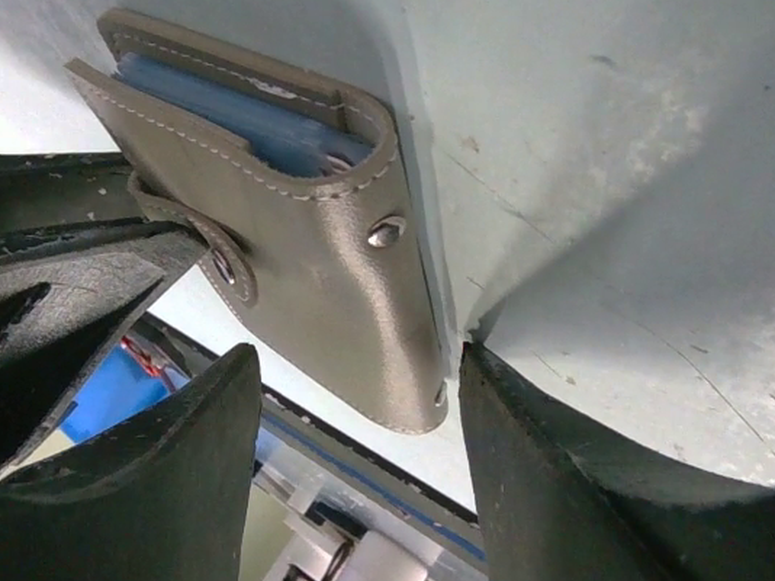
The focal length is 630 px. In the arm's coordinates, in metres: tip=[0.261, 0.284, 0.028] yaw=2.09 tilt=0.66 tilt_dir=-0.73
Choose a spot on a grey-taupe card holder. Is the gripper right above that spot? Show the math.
Grey-taupe card holder: at (317, 273)
Going straight down, the gripper lands at: (359, 352)
Offset right in the image ≈ -0.005 m
Offset up in the image ≈ 0.041 m
Image right, in the arm's axes = (cos(yaw), sin(yaw)) = (cos(2.09), sin(2.09)) = (-0.496, 0.868)
Image up, in the arm's axes = (-sin(yaw), cos(yaw)) = (-0.868, -0.496)
Move = offset right × image right + offset up × image up = -0.005 × (-0.496, 0.868) + 0.041 × (-0.868, -0.496) = (-0.033, -0.025) m
Goal = tip + move = (0.261, 0.284) + (-0.033, -0.025) = (0.228, 0.259) m
Length of the move = √((-0.033)² + (-0.025)²) = 0.041 m
Lined up (within 0.02 m)? 0.041 ≥ 0.02, so no
